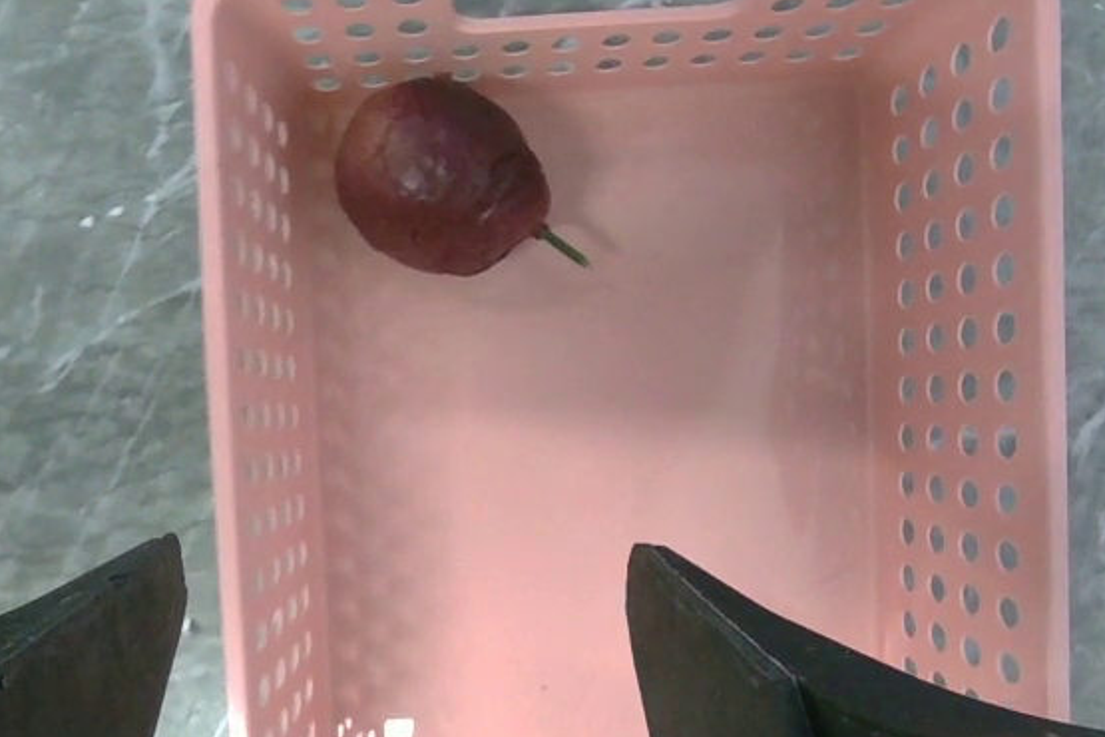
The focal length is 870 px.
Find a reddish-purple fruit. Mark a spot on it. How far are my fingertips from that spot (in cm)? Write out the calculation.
Where the fingertips would meet: at (406, 561), depth ≈ 14.9 cm
Reddish-purple fruit: at (444, 198), depth ≈ 24.5 cm
Forward = object depth - fingertip depth = 24.5 - 14.9 = 9.6 cm
Right of the fingertips ≈ 0.7 cm
Down from the fingertips ≈ -9.1 cm
Straight-line distance = √(forward² + right² + down²) = √(9.6² + 0.7² + (-9.1)²) = 13.2 cm
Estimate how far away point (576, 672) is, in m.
0.30
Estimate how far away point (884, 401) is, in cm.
28.1
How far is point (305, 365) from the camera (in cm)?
28.6
